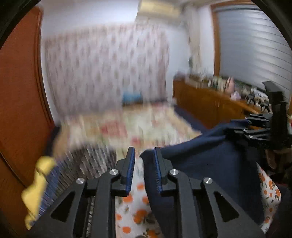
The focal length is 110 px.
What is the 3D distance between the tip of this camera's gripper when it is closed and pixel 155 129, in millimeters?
859

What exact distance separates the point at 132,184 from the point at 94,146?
0.483 feet

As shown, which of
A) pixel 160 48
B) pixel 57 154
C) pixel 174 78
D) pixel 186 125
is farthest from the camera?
pixel 174 78

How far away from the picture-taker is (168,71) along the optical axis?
1989 millimetres

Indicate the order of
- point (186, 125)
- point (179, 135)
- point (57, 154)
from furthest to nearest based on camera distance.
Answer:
point (186, 125), point (179, 135), point (57, 154)

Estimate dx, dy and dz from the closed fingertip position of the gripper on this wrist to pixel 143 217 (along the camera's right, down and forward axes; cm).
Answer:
(-0.2, 19.1, 6.3)

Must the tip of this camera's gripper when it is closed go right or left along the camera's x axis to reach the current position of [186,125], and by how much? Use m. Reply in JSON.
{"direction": "right", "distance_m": 0.396}

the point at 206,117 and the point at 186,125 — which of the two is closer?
the point at 186,125

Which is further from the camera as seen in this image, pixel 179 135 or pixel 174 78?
pixel 174 78

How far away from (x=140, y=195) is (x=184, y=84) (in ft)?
6.43

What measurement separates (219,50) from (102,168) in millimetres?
2158

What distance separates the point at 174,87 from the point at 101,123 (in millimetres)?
1657

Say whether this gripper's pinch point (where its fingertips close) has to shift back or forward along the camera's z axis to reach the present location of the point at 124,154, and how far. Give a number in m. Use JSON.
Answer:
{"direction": "forward", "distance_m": 0.593}

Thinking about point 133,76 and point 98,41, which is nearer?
point 98,41

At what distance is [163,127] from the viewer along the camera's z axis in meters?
1.01

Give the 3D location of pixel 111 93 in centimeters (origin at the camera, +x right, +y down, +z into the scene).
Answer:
(-57.4, -48.7, 181.1)

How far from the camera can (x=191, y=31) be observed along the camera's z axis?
1459mm

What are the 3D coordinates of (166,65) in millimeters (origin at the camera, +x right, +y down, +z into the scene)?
(400, -1053, 1893)

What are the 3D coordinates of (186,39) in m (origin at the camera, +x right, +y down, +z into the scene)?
(0.870, -1.701, 1.760)

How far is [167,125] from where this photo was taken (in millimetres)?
1041

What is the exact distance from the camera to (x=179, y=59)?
1940 mm

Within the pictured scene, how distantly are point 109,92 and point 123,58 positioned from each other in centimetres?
61.2

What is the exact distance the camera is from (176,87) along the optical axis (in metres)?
2.09

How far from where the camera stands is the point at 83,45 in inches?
50.23

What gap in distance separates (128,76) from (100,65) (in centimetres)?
52.6

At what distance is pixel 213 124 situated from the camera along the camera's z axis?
1403 millimetres

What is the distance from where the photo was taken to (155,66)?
1.84 m
